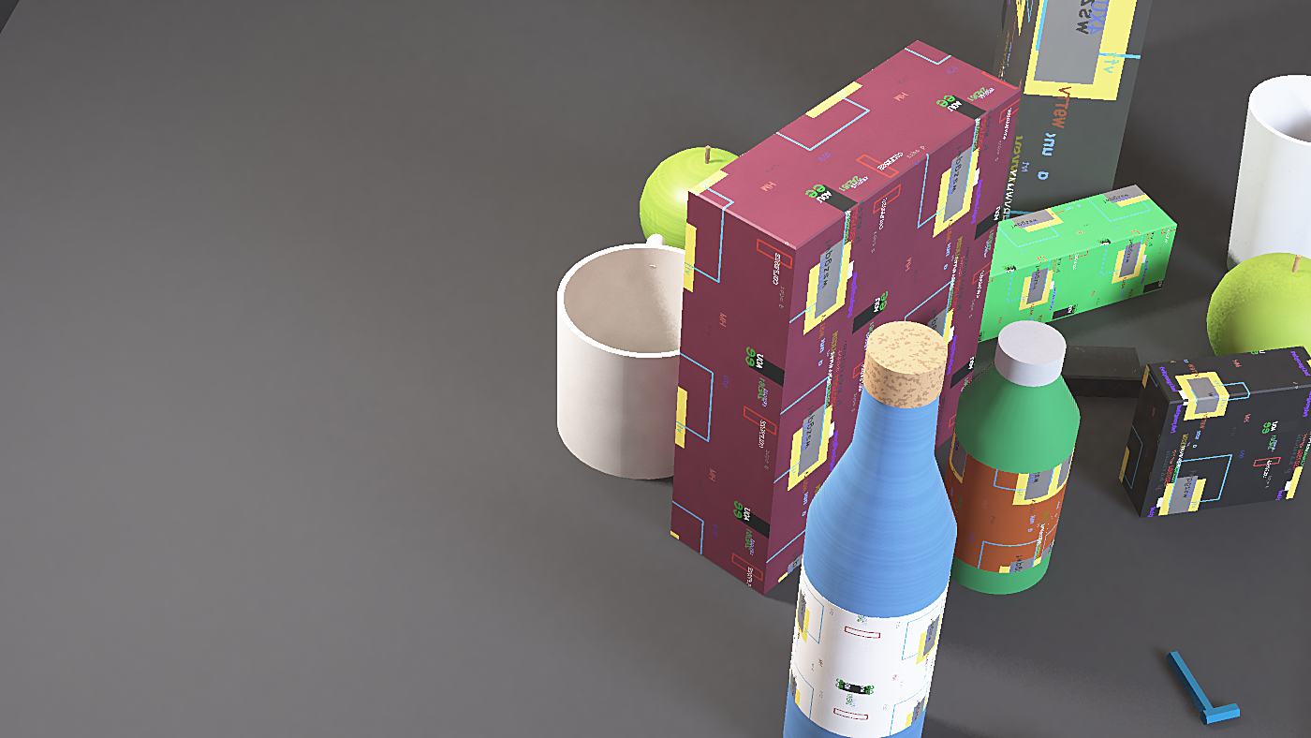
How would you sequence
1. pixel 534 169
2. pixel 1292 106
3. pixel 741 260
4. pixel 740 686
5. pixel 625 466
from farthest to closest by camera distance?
pixel 534 169
pixel 1292 106
pixel 625 466
pixel 740 686
pixel 741 260

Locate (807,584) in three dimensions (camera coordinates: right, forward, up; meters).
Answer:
(0.062, 0.864, -0.087)

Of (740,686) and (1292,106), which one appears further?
(1292,106)

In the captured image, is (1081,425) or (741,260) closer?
(741,260)

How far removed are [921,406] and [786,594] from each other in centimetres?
23.8

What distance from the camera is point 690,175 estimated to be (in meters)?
1.153

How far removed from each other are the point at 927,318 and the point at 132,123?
53.6 centimetres

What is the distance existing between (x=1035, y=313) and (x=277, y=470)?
41.3 cm

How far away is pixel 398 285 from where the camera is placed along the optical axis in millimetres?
1176

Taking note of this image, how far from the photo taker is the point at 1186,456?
103.4 cm

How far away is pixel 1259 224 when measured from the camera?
1.166 metres

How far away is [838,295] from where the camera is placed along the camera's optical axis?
3.026ft

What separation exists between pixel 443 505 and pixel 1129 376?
1.192 ft

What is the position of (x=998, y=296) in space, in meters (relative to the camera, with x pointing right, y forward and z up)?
(0.182, 1.137, 0.039)

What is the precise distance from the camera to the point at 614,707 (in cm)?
95.7

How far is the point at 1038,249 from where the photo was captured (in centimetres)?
114.2

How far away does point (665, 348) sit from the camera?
1.120 metres

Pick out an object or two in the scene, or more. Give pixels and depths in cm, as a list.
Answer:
- mug (613, 385): 103.0 cm
- bottle (876, 556): 83.0 cm
